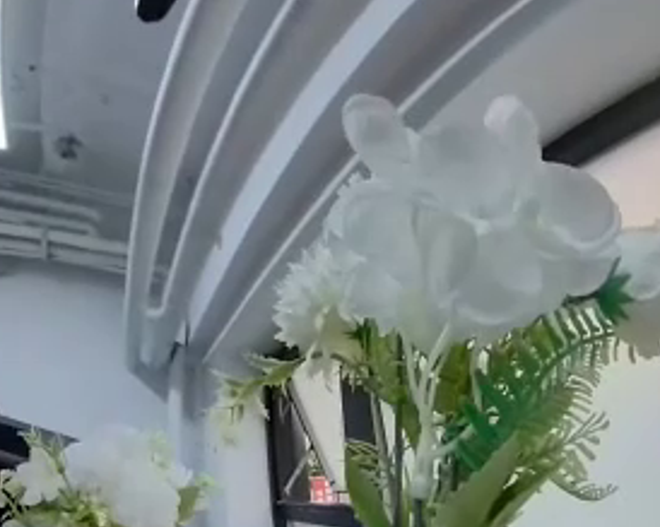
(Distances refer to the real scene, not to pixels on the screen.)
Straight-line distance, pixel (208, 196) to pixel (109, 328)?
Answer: Approx. 215.6 cm.
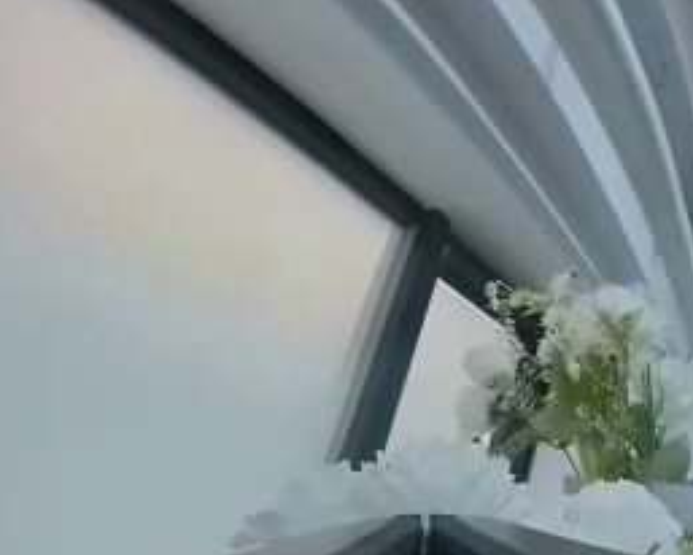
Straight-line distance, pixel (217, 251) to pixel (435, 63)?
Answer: Approx. 61.1 cm.
